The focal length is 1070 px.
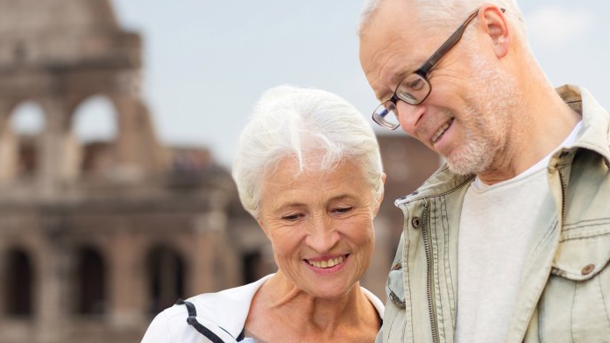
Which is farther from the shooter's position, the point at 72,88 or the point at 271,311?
the point at 72,88

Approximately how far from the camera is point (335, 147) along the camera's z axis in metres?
2.61

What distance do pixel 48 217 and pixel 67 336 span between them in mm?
2689

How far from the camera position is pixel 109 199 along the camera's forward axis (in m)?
23.3

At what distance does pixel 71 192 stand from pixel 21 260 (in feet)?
11.2

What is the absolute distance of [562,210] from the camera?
215 cm

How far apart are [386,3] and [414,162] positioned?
95.9 feet

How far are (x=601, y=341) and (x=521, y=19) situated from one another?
2.39 feet

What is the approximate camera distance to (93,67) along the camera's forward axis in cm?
2382

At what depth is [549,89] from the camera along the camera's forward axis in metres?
2.34

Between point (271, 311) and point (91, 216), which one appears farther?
point (91, 216)

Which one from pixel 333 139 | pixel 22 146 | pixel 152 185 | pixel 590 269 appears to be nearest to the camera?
pixel 590 269

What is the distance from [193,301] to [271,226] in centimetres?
34

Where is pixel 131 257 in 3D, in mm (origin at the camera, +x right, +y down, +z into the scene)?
(-3761, 1865, 23346)

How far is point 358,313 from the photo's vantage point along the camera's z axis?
2.89 metres

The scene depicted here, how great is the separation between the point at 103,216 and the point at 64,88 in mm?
3148

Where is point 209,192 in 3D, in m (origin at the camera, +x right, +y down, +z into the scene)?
(-2.02, 0.45, 22.76)

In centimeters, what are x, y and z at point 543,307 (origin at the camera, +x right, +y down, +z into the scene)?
(47, 27, 211)

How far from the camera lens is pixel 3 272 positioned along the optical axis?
2430 centimetres

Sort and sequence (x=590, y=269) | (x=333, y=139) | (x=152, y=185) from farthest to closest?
(x=152, y=185)
(x=333, y=139)
(x=590, y=269)

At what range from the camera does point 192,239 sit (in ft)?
74.4

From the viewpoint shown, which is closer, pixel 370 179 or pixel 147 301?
pixel 370 179

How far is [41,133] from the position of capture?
2498 centimetres
